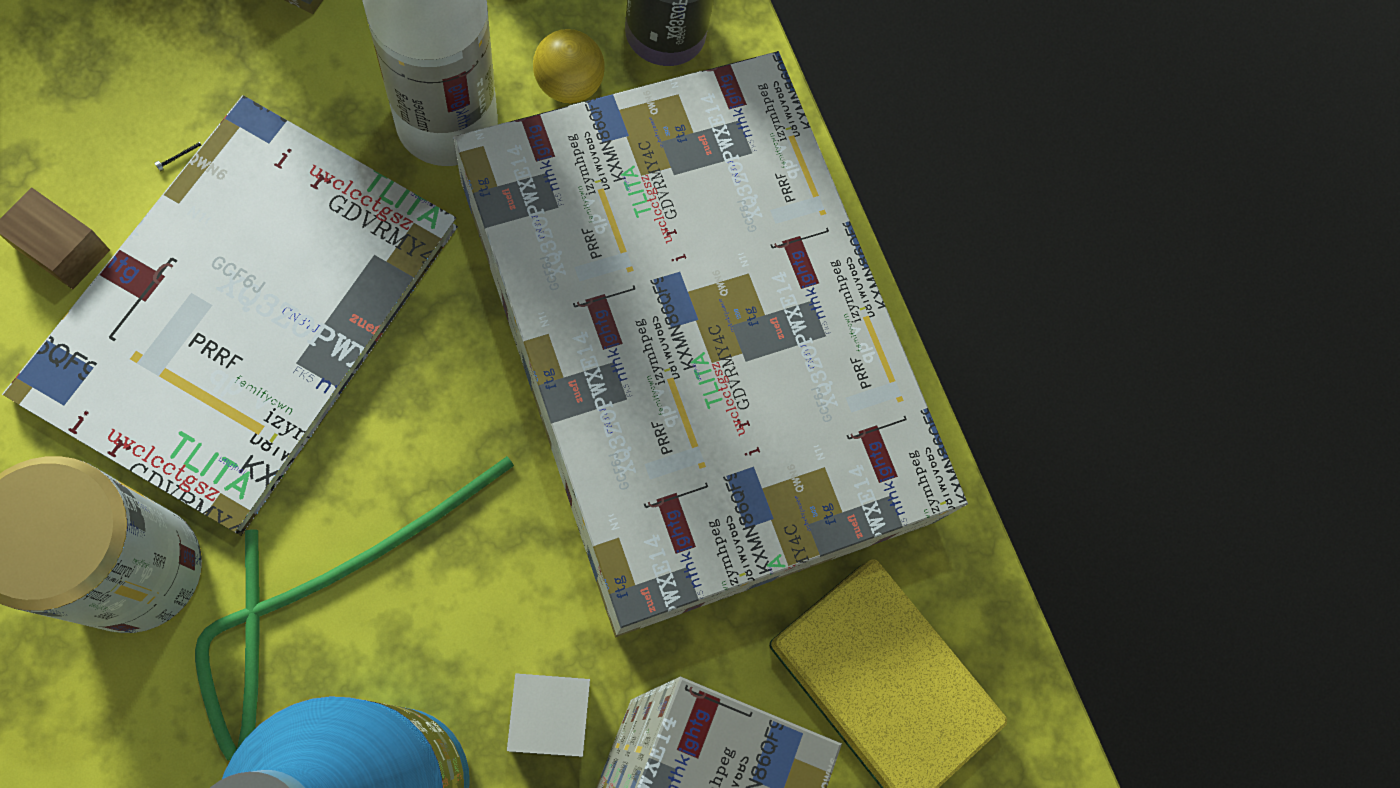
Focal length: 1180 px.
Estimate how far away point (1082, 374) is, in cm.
149.4
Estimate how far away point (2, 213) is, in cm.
65.9
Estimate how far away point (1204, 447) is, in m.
1.486
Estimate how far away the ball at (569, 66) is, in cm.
68.1
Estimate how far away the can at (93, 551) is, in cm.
54.3
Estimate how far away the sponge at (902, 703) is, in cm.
59.8
